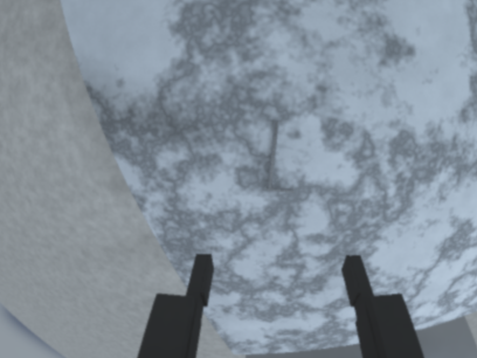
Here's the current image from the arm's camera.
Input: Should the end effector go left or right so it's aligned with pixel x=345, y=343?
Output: right
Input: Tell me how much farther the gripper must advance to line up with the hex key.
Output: 3.9 inches
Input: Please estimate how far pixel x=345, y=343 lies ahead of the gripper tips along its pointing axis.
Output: 3.8 inches
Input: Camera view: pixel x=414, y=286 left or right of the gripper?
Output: right
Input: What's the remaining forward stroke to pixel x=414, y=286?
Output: 3.8 inches
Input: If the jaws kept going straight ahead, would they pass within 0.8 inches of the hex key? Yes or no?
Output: yes
